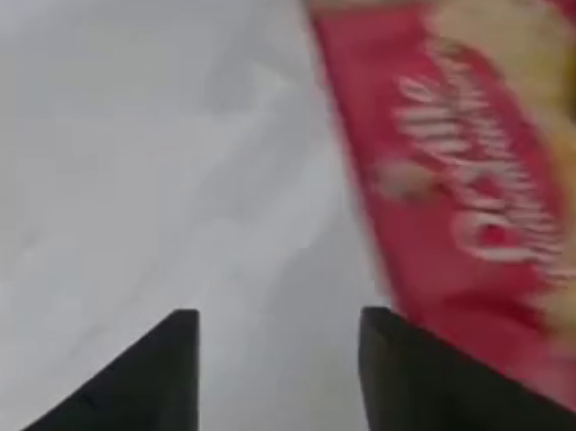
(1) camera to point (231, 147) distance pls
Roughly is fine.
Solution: ~0.41 meters
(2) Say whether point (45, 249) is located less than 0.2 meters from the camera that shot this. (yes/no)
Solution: No
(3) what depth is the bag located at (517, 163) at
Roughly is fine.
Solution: ~0.19 meters
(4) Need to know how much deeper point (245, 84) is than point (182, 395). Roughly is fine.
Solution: ~0.38 meters
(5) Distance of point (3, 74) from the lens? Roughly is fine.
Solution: ~0.37 meters
